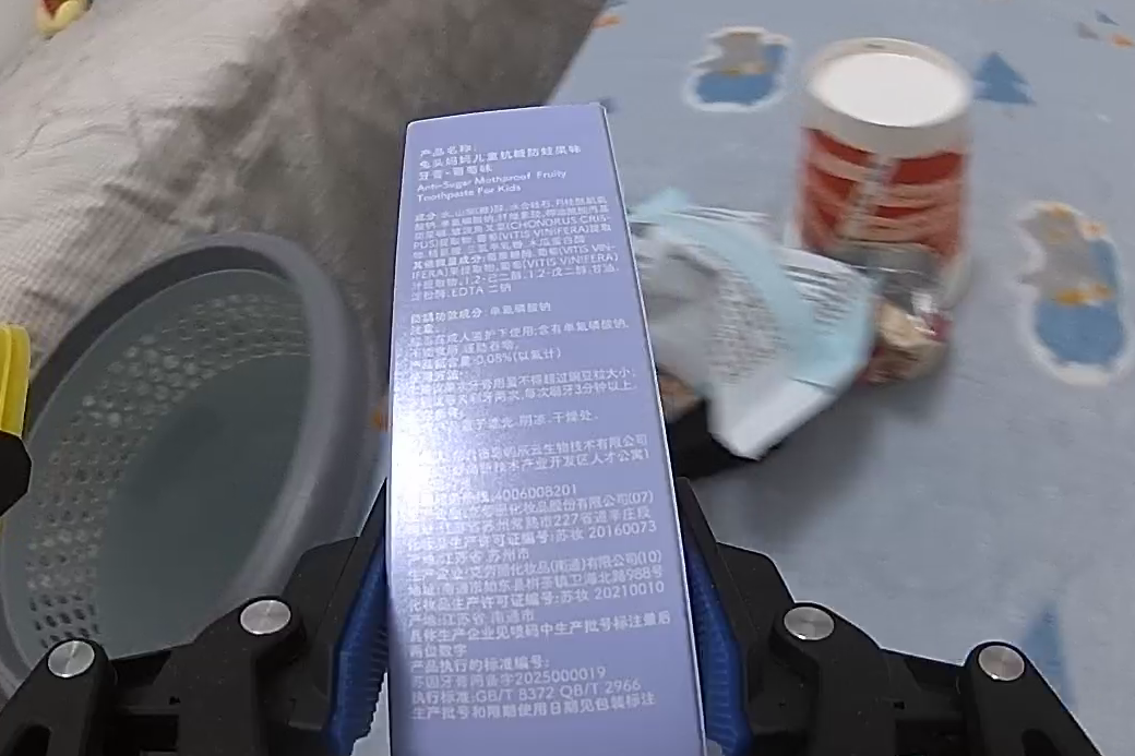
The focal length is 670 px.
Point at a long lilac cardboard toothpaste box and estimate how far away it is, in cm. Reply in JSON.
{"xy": [546, 694], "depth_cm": 8.1}
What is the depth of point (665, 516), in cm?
9.3
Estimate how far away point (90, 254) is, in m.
0.40
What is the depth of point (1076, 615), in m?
0.13
